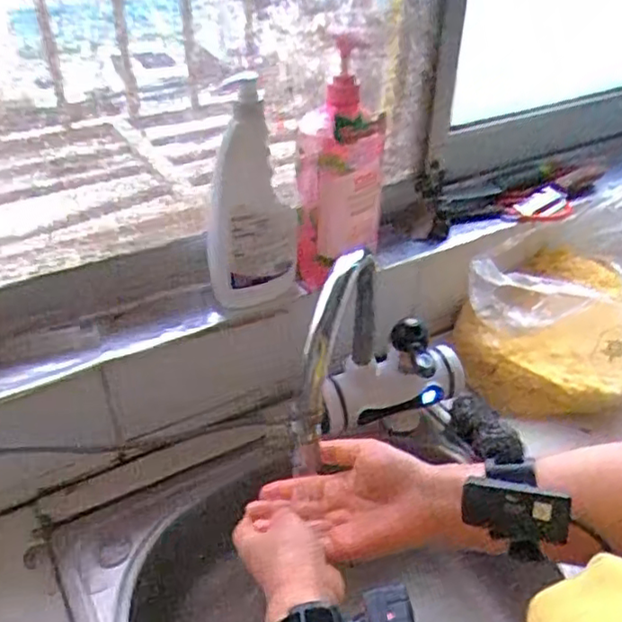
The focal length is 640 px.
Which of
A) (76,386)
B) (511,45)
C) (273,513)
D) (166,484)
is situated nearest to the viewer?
(273,513)

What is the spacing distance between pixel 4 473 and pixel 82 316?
0.568ft

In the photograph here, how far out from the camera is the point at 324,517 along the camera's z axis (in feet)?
1.743

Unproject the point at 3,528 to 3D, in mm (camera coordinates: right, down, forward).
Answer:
(-309, 218, 638)

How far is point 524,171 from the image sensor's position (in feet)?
3.010

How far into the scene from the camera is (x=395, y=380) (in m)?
0.697

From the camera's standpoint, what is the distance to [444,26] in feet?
2.292

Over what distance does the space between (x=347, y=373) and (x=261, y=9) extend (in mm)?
359

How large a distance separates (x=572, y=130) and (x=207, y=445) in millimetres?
702

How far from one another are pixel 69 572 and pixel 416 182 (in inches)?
22.97

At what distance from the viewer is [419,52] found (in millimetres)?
706

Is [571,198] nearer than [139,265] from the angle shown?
No

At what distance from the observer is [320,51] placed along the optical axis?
2.125ft

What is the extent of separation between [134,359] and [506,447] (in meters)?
0.404

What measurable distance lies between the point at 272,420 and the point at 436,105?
421 mm

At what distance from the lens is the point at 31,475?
0.652m

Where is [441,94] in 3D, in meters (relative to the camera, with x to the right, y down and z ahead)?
(0.156, -0.257, 0.756)

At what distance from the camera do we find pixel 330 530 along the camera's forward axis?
1.712ft

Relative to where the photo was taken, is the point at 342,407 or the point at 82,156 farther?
the point at 82,156

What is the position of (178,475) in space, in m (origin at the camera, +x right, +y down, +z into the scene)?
(-0.145, 0.180, 0.696)

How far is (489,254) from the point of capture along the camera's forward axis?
0.826m

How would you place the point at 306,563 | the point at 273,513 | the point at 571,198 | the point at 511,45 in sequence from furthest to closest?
the point at 571,198 > the point at 511,45 > the point at 273,513 > the point at 306,563

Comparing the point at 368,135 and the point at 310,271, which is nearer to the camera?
the point at 368,135
